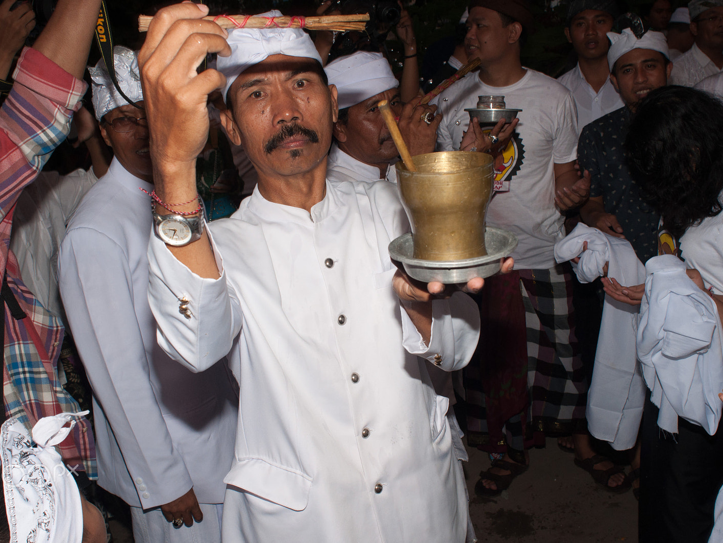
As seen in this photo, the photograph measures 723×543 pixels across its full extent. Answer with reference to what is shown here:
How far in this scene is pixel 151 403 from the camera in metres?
2.41

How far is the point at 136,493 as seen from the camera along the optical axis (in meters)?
2.56

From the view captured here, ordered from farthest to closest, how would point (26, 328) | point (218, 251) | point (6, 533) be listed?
point (26, 328) > point (218, 251) > point (6, 533)

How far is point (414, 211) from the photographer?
143 cm

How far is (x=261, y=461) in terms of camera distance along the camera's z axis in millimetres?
1863

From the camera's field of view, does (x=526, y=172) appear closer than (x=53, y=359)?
No

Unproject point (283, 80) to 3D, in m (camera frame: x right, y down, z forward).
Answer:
(-0.26, -0.64, 1.99)

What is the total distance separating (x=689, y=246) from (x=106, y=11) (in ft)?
9.00

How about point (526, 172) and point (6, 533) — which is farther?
point (526, 172)

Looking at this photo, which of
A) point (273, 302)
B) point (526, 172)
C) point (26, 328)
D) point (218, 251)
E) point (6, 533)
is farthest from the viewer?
point (526, 172)

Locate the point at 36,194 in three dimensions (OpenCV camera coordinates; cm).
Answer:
(-210, -50, 384)

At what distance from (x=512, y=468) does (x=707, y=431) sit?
6.04ft

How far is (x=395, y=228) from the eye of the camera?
2.12 metres

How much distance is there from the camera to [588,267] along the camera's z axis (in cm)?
352

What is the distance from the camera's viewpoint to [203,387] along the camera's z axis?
2623 mm

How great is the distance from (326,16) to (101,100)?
1.70 m

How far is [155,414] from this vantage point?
2.42 m

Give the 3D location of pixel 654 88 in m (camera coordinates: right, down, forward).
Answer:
(1.83, -1.14, 3.71)

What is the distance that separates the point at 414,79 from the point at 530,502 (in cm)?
336

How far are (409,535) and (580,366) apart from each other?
9.17ft

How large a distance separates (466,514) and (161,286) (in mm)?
1392

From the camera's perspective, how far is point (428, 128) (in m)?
3.23

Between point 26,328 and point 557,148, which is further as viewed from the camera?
point 557,148
